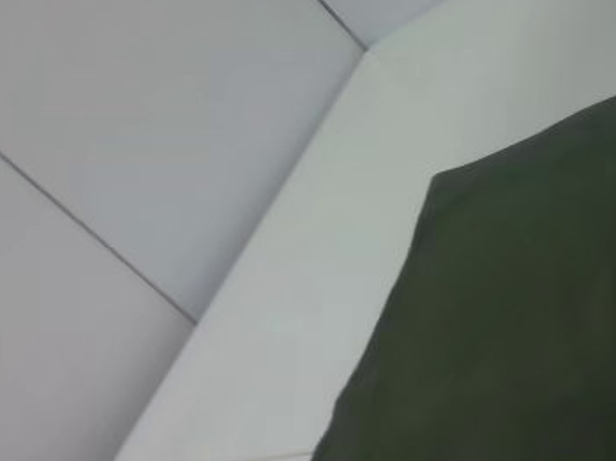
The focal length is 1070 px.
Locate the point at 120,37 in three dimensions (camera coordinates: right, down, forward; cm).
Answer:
(-18.1, -18.6, 103.3)

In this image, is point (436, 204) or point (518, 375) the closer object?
point (518, 375)

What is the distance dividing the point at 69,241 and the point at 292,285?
219mm

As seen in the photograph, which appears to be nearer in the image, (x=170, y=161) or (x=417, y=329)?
(x=417, y=329)

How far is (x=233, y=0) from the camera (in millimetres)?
1113

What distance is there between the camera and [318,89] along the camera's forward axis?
1.167 meters

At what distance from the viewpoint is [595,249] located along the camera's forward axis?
60.0cm

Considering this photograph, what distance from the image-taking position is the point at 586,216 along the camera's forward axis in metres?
0.632

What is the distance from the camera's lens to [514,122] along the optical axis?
2.627 feet

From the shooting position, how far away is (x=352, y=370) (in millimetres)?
717

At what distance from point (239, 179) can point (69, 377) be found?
0.870ft

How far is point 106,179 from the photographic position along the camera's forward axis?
1.006 meters

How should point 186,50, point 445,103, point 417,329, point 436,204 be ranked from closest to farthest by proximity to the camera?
point 417,329 → point 436,204 → point 445,103 → point 186,50

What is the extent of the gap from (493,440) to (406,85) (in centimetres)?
54.4

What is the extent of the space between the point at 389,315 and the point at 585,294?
0.181 meters

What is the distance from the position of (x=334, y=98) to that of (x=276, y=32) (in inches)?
3.86

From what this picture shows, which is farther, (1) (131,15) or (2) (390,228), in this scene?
(1) (131,15)

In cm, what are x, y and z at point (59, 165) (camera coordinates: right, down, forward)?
(-22.7, -6.0, 98.2)

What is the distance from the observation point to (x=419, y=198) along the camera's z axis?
2.729 ft

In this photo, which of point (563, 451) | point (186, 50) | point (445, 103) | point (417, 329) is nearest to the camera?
point (563, 451)

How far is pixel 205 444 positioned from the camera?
81.0 centimetres

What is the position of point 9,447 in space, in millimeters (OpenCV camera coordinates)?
(-250, 182, 916)

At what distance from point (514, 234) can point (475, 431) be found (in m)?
0.162
